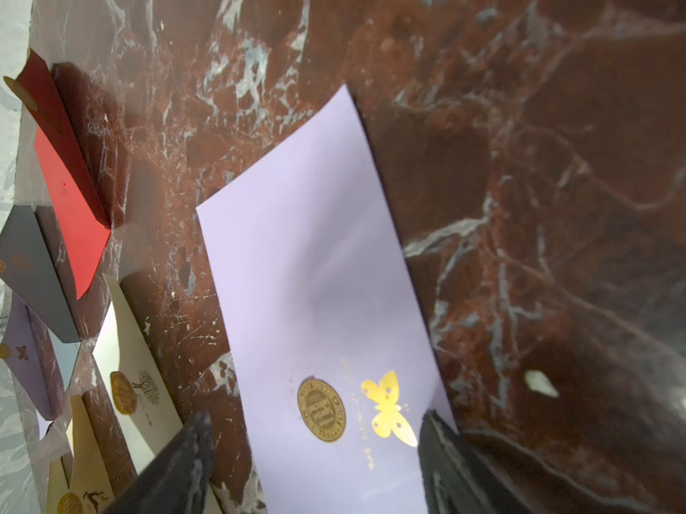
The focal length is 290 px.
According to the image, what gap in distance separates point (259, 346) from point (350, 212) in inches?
3.18

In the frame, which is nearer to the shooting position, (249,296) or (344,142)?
(344,142)

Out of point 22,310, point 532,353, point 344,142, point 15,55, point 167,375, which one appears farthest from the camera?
point 22,310

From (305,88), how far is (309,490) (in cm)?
17.0

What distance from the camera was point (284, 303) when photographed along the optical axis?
0.442 feet

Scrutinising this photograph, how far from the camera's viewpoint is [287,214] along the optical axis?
0.426ft

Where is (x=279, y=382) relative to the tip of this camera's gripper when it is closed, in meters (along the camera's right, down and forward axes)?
(-0.022, 0.006, 0.045)

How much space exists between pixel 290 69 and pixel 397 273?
0.093 meters

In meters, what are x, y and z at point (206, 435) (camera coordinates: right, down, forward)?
(-0.043, 0.052, 0.085)

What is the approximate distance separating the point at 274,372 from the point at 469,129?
12.5cm

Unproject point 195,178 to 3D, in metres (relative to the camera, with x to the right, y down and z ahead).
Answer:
(-0.089, -0.044, 0.165)

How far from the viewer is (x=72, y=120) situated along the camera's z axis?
26.0 centimetres

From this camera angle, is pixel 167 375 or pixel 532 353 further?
pixel 167 375

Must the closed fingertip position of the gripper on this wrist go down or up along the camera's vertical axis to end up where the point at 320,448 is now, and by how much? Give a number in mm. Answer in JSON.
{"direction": "down", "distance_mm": 29}

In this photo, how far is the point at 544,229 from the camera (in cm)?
8.5

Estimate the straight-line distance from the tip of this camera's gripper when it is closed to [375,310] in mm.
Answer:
42

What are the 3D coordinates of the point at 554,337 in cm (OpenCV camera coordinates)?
(5.7, 2.1, 8.6)

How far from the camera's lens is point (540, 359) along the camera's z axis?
88mm

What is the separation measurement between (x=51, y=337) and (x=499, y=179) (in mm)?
552

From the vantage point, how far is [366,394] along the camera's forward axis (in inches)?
4.56

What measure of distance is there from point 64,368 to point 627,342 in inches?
20.67

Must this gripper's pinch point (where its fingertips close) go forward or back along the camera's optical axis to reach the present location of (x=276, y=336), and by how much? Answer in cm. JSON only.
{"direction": "forward", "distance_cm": 4.4}

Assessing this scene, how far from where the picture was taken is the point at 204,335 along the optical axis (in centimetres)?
17.1

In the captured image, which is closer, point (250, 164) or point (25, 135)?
point (250, 164)

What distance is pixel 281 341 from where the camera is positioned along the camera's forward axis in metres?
0.137

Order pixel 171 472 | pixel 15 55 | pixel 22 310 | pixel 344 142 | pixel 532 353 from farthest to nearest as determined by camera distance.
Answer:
1. pixel 22 310
2. pixel 15 55
3. pixel 344 142
4. pixel 532 353
5. pixel 171 472

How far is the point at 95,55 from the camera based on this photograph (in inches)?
8.80
